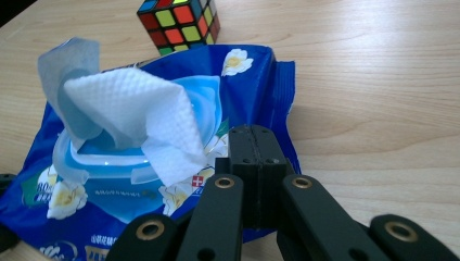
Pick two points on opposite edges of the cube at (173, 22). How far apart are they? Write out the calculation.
Real span ~ 7.3 cm
Edge pixels: (146, 29), (216, 13)
Span in pixels = sqrt((216 - 146)**2 + (29 - 13)**2) = 72 px
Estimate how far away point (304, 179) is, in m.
0.073
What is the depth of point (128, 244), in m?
0.051
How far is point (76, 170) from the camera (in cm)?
16.5
